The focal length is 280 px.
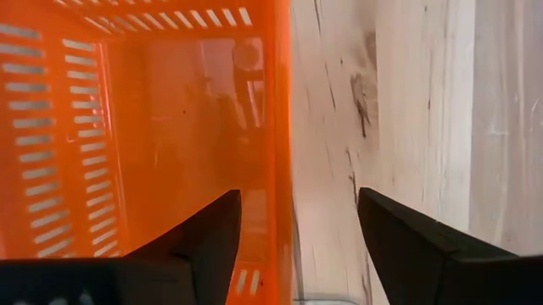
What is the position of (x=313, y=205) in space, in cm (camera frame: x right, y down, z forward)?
(2.0, 2.9, 15.3)

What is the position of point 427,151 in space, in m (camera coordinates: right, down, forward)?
(0.077, -0.001, 0.142)

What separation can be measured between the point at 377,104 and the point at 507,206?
0.285 feet

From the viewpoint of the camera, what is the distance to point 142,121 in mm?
158

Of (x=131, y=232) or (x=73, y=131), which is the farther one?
(x=131, y=232)

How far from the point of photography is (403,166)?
0.473ft

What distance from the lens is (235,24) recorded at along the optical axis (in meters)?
0.14

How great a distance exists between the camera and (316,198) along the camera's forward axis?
0.15 metres

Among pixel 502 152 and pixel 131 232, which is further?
pixel 131 232

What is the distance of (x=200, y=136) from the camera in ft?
0.51

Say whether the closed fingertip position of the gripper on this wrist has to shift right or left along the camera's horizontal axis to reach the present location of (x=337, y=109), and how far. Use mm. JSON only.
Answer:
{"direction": "right", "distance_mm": 20}

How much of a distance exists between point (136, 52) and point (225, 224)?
12.5 centimetres

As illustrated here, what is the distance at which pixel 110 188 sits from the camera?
0.16 meters

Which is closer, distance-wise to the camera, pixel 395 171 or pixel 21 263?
pixel 21 263

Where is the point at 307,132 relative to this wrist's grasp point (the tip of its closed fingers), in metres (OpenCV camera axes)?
(0.005, -0.029, 0.037)

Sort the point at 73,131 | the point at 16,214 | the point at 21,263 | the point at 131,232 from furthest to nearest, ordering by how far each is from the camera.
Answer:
the point at 131,232
the point at 73,131
the point at 16,214
the point at 21,263

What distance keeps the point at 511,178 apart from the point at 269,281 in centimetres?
14.0

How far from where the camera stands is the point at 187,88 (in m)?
0.15

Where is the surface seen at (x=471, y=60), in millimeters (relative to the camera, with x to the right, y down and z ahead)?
(94, -45, 132)

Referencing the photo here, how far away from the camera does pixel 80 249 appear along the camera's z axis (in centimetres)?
15.1

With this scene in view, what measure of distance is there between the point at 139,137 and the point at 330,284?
14.0cm

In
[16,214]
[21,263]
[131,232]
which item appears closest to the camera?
[21,263]

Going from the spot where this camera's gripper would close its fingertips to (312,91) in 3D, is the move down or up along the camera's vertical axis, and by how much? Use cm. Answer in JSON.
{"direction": "up", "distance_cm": 5.0}

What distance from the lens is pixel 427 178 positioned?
144 mm

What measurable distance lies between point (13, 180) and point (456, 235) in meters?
0.17

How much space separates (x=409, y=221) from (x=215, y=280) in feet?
0.18

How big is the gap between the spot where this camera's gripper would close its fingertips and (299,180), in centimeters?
4.2
